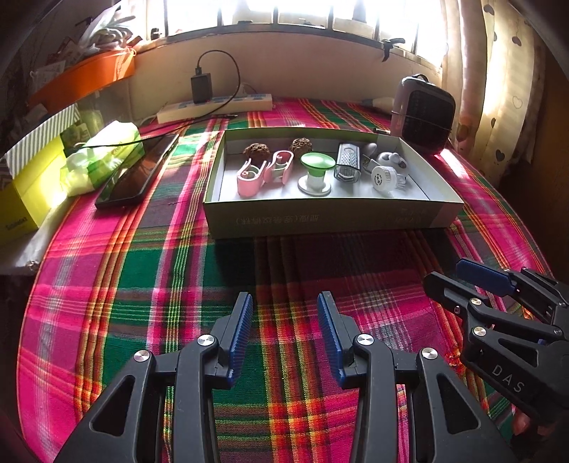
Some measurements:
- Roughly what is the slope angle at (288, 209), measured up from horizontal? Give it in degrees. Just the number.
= 89
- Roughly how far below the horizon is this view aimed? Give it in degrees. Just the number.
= 47
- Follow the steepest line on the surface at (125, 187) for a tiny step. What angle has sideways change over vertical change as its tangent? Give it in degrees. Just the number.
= 88
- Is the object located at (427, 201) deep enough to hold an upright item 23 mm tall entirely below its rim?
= Yes
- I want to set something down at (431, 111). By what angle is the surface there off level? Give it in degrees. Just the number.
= 85
